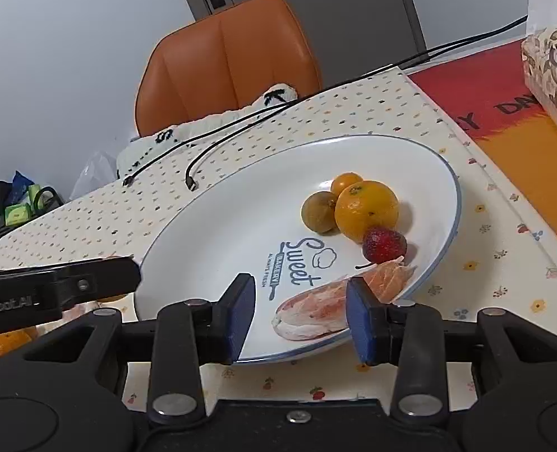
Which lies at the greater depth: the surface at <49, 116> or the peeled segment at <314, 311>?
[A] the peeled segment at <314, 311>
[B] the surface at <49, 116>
B

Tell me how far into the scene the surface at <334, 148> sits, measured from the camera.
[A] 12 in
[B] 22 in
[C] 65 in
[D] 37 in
A

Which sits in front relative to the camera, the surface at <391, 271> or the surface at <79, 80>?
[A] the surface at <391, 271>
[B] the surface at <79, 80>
A

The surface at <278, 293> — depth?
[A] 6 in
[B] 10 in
B

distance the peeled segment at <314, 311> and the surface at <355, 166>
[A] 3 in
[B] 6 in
B

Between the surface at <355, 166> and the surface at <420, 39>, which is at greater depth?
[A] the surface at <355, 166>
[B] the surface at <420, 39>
B

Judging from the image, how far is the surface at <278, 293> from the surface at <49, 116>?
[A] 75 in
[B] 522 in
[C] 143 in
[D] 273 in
A

